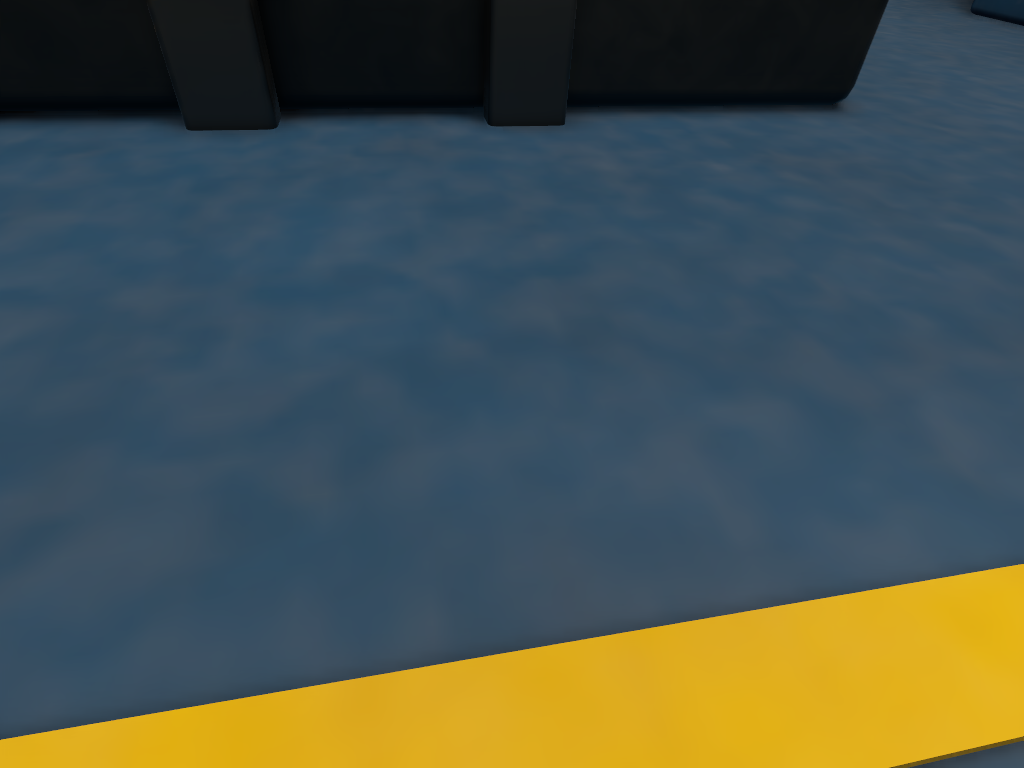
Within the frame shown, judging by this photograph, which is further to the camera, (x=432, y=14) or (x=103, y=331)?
(x=432, y=14)

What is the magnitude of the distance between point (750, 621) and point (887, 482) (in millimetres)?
131

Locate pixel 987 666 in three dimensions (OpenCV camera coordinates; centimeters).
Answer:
(18.5, 11.0, 22.4)

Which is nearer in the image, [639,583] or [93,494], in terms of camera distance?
[639,583]

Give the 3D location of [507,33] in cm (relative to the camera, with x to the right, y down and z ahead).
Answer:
(-0.5, -39.6, 64.7)

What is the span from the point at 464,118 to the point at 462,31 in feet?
0.309

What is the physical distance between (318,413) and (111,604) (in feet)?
0.417

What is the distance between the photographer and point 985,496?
11.76 inches

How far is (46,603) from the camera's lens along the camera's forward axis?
9.20 inches

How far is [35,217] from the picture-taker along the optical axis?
480 mm

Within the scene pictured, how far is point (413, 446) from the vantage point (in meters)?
0.307

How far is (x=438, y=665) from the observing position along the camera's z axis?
0.214 m

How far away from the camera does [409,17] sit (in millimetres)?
661

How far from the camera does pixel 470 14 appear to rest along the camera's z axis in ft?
2.201

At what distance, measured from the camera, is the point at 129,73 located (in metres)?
0.647

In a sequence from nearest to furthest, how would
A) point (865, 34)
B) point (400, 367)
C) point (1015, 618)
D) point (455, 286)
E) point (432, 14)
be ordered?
1. point (1015, 618)
2. point (400, 367)
3. point (455, 286)
4. point (432, 14)
5. point (865, 34)

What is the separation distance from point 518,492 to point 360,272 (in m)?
0.237

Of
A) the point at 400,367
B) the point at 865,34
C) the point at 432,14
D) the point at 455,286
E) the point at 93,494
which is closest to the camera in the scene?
the point at 93,494

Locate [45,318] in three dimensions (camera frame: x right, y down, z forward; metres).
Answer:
(-0.307, -0.043, 0.377)

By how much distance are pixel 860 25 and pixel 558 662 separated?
0.913 metres

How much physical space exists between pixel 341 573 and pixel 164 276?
297 millimetres

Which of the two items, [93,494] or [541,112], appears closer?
[93,494]

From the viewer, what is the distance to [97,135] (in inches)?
24.70
